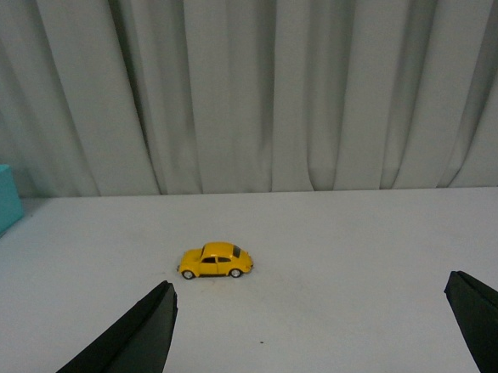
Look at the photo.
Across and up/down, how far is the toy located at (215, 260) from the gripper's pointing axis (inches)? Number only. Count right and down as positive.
[-3.2, 8.6]
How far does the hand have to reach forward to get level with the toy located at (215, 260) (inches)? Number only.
11.0
